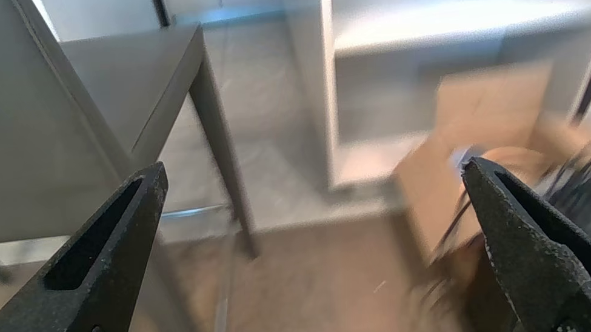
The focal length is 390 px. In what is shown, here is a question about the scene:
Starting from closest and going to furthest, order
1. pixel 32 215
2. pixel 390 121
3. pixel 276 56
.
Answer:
pixel 32 215
pixel 390 121
pixel 276 56

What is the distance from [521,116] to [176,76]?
763 mm

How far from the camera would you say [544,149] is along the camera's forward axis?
2.856 ft

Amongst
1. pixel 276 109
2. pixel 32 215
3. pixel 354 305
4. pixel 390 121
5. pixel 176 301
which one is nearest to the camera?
pixel 32 215

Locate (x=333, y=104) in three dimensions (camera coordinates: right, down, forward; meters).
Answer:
(0.077, -0.126, 0.812)

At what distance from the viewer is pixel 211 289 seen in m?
0.87

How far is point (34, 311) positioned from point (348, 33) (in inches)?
31.03

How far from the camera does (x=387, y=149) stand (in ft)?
3.34

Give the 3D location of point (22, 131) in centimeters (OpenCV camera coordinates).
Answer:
(-18.2, -2.3, 25.3)

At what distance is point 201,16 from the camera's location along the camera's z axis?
2342 millimetres

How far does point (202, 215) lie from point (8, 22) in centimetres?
87.5

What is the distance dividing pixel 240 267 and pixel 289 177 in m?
0.34

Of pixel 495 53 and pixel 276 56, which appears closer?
pixel 495 53

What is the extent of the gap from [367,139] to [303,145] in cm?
27.1

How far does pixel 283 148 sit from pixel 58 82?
3.385 ft

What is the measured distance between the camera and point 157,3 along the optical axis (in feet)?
7.18

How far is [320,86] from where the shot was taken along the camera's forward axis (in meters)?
0.89

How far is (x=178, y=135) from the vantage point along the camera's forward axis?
4.643 ft

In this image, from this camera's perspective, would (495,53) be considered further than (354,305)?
Yes

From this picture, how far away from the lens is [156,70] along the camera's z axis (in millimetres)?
481

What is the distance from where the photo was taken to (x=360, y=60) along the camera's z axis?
1129 millimetres

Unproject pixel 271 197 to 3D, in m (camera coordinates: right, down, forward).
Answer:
(-0.070, 0.089, 1.097)

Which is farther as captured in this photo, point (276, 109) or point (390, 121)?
point (276, 109)
